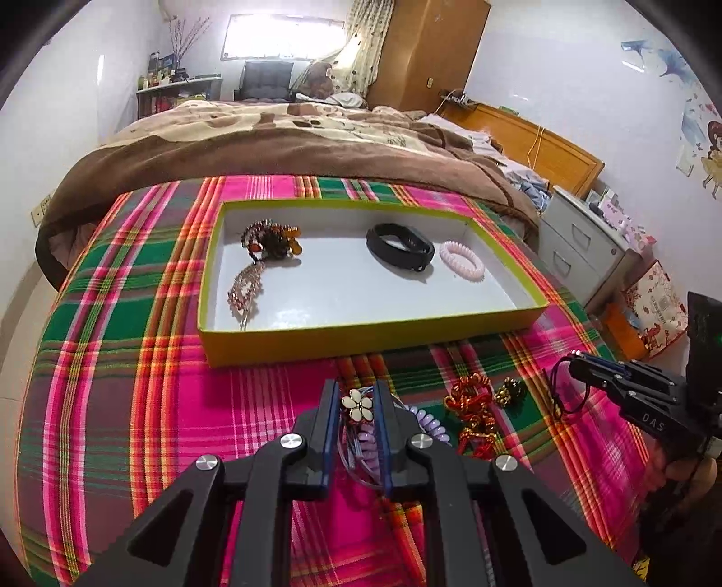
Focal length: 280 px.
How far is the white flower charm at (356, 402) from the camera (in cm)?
12.8
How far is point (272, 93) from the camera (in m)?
1.799
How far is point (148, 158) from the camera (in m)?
0.448
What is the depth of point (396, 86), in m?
1.695
